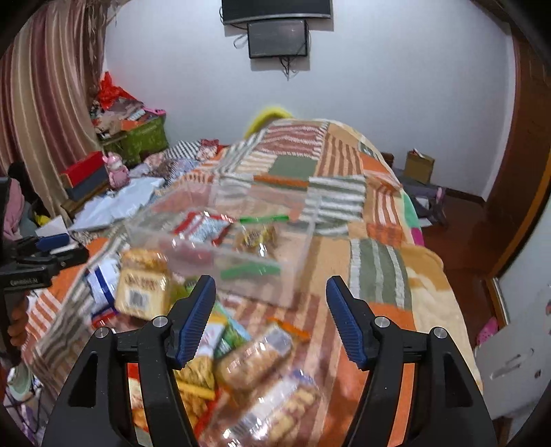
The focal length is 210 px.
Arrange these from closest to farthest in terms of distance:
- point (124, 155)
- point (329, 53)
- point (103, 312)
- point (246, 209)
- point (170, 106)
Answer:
point (103, 312)
point (246, 209)
point (329, 53)
point (124, 155)
point (170, 106)

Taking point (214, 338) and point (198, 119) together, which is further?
point (198, 119)

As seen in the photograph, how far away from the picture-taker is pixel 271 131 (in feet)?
2.15

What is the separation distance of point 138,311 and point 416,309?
34.7 cm

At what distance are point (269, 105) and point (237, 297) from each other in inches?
59.05

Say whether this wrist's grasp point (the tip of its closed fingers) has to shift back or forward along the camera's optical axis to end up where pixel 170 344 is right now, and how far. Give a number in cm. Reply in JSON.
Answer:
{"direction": "back", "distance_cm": 6.6}

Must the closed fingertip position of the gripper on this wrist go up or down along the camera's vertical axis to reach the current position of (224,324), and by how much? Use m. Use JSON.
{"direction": "down", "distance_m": 0.057}

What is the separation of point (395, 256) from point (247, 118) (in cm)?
152.9

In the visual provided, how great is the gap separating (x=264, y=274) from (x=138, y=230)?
0.600 feet

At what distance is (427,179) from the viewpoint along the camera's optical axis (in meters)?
1.11

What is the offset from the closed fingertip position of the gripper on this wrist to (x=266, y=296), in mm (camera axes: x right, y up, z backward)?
(-5, -43, -110)

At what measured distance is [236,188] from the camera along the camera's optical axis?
1.447 ft

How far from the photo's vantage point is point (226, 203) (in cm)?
43.7

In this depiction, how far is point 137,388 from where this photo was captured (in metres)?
0.12

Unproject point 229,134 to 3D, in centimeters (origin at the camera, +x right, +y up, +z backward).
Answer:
(-32.3, 76.2, -159.5)

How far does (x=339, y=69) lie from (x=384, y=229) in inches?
52.95

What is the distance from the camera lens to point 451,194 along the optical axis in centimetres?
144.6

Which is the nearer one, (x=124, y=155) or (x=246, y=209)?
(x=246, y=209)

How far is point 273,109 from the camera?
1402mm

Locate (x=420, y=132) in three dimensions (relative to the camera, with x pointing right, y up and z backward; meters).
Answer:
(1.158, 0.734, -1.211)

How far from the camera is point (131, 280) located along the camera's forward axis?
8.13 inches

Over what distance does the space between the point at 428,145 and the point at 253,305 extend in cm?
179.5

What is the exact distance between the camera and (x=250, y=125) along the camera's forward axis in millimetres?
1516

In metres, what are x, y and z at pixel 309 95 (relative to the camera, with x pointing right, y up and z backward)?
(0.278, 0.936, -1.275)

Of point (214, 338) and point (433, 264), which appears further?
point (433, 264)

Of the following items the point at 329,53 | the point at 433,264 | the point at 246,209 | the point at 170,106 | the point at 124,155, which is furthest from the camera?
the point at 170,106

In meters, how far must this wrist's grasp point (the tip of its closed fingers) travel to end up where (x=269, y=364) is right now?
0.09
